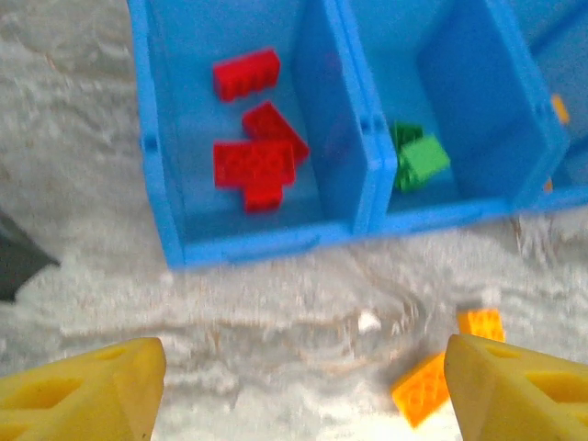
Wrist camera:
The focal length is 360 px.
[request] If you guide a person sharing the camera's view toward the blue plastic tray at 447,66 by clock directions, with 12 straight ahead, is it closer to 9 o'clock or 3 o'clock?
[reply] 3 o'clock.
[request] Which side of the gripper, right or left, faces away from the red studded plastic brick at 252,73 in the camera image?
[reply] Right.
